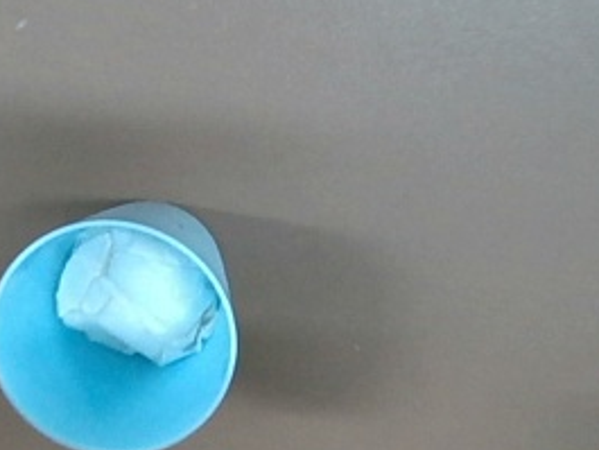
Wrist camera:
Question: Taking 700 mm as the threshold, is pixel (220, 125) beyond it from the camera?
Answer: No

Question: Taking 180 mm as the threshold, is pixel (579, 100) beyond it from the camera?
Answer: Yes

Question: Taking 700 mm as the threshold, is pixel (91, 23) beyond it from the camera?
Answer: No

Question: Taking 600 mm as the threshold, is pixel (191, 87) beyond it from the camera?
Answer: No

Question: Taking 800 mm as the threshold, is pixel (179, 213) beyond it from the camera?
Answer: No

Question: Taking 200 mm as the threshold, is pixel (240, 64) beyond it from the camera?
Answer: Yes

